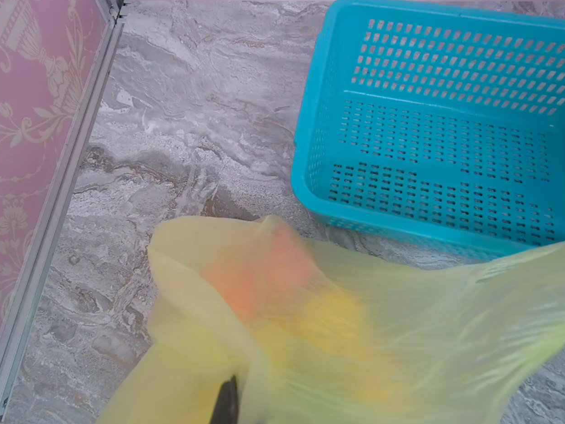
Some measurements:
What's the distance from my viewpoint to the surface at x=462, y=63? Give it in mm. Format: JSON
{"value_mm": 412}
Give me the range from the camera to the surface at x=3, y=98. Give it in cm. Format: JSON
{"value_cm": 33.9}
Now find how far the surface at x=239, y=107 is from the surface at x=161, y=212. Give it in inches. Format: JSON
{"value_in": 7.1}
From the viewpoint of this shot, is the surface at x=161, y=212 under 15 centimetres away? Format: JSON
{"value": false}
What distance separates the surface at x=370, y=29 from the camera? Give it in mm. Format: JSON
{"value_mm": 392}
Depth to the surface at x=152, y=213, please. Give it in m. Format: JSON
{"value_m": 0.374}
